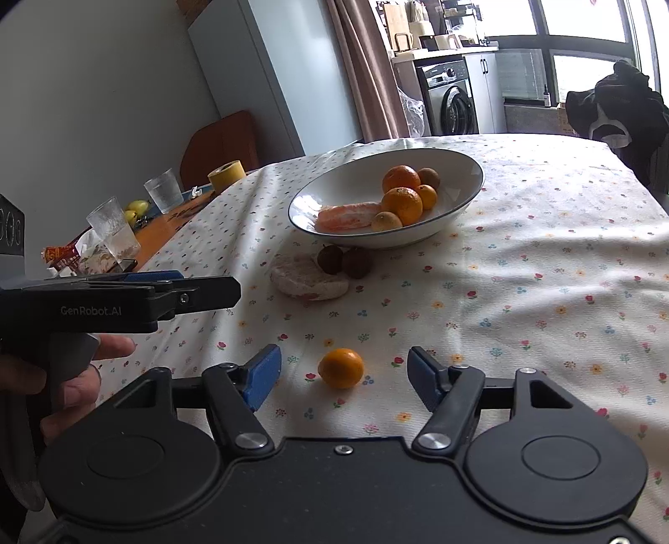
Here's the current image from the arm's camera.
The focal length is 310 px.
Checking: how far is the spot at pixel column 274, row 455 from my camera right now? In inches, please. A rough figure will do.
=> 2
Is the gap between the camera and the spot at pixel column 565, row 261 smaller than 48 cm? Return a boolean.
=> True
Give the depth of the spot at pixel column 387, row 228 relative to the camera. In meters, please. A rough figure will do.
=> 0.27
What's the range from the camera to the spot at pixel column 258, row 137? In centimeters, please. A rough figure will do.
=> 119
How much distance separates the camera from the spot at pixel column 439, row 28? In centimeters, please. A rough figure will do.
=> 203
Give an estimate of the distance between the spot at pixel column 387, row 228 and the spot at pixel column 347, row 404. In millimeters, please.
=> 154
